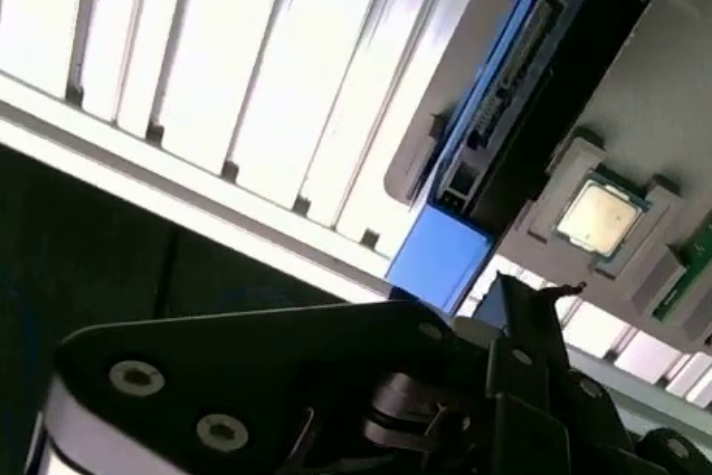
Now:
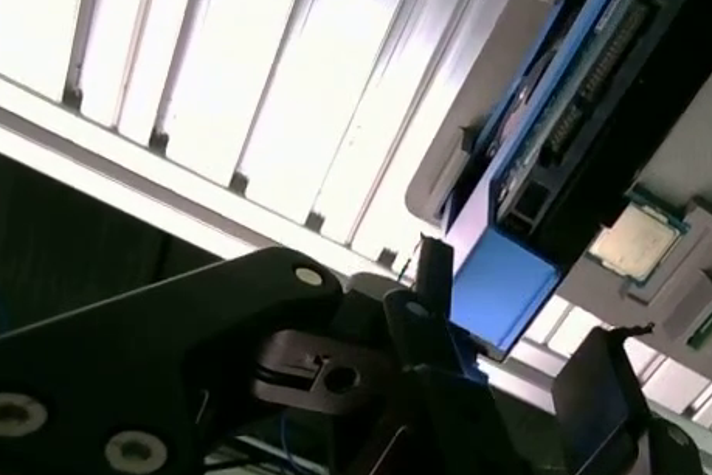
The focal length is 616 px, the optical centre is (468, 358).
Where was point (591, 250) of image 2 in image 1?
[556, 227]
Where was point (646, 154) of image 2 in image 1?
[561, 136]
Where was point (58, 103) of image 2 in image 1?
[61, 100]
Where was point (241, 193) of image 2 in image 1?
[232, 180]
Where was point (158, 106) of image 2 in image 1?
[154, 100]
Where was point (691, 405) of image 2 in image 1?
[664, 376]
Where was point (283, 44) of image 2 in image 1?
[265, 40]
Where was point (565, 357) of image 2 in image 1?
hidden
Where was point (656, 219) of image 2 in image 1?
[619, 198]
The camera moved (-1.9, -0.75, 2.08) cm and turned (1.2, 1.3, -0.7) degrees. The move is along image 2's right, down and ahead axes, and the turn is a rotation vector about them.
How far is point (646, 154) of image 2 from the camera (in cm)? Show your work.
Match in image 1: (561, 136)
Lens distortion: small
Corrected for the turn = (561, 136) rotated by (-1.2, -1.3, 0.7) degrees = (549, 152)
Shift in x = 549 − 646 = -97 px
Pixels from centre = 549 − 468 = 81 px
Depth = (focal length × move right − pixels from centre × move ahead) ÷ shift = (616 × (-1.9) − 81 × 2.08) ÷ (-97) = (-1170.4 − 168.48) ÷ (-97) = -1338.88 ÷ (-97) = 13.8 cm
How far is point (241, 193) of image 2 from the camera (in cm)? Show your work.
Match in image 1: (232, 180)
Lens distortion: small
Corrected for the turn = (232, 180) rotated by (-1.2, -1.3, 0.7) degrees = (219, 189)
Shift in x = 219 − 241 = -22 px
Pixels from centre = 219 − 468 = -249 px
Depth = (focal length × move right − pixels from centre × move ahead) ÷ shift = (616 × (-1.9) − (-249) × 2.08) ÷ (-22) = (-1170.4 − (-517.92)) ÷ (-22) = -652.48 ÷ (-22) = 29.7 cm
